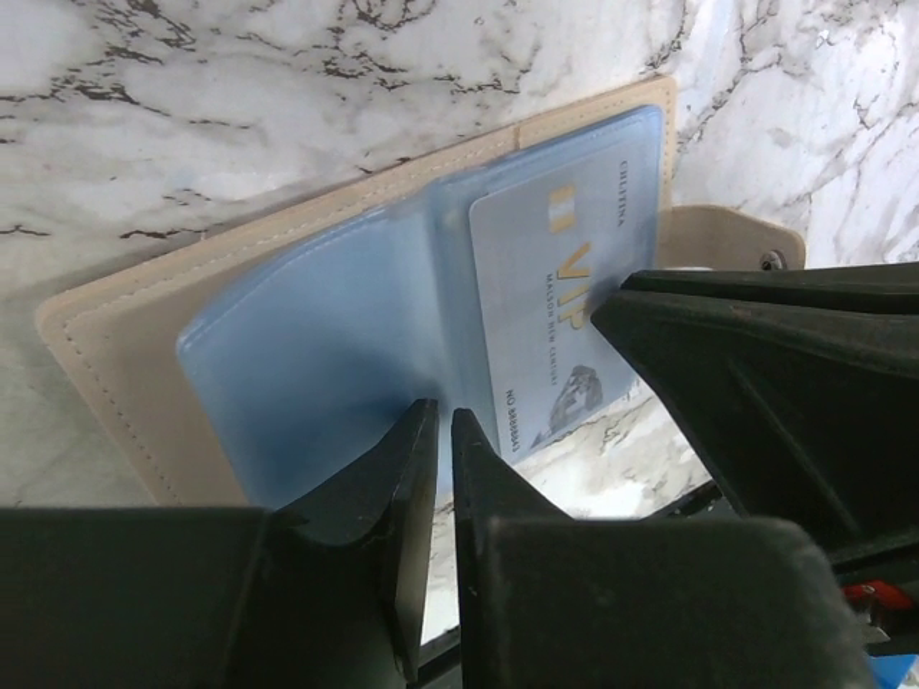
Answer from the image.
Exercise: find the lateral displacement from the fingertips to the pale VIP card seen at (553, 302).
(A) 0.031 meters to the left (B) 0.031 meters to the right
B
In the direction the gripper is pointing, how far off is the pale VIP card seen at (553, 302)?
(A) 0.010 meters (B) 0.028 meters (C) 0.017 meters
B
